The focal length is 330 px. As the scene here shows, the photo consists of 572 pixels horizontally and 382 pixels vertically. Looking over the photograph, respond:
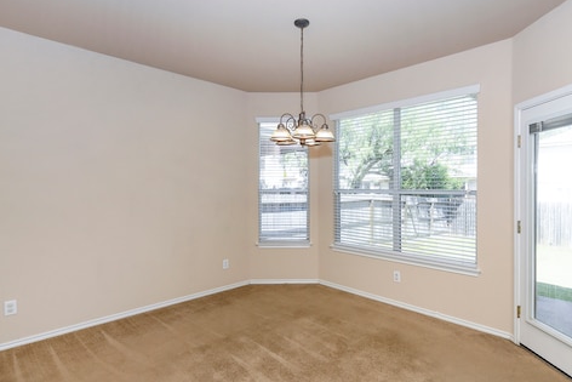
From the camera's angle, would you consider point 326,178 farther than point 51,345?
Yes

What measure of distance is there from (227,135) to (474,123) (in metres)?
3.10

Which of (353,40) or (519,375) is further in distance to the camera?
(353,40)

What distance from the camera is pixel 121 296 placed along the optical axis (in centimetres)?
375

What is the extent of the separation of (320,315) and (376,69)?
116 inches

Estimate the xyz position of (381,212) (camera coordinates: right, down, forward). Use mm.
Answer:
(1233, 283, 4230)

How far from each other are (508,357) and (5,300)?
14.3 ft

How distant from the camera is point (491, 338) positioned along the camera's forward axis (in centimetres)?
303

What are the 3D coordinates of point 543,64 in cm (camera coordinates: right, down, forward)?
(210, -102, 263)

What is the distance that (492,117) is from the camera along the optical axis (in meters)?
3.18

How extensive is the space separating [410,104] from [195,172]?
279cm

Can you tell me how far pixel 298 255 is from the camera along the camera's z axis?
4.93m

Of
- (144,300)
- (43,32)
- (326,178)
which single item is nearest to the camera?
(43,32)

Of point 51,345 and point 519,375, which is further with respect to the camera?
point 51,345

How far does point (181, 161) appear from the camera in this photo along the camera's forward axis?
13.9 ft

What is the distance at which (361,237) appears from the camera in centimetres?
443

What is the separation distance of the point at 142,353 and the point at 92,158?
1988 millimetres

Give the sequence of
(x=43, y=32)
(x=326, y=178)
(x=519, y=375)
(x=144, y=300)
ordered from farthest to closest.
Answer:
(x=326, y=178) → (x=144, y=300) → (x=43, y=32) → (x=519, y=375)

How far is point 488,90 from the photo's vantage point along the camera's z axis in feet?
10.5

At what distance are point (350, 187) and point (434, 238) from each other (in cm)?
131

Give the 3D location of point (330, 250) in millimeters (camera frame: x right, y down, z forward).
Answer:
(647, 857, 4755)

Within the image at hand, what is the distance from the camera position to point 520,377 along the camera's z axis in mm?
2386

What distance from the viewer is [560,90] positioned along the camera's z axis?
243 cm
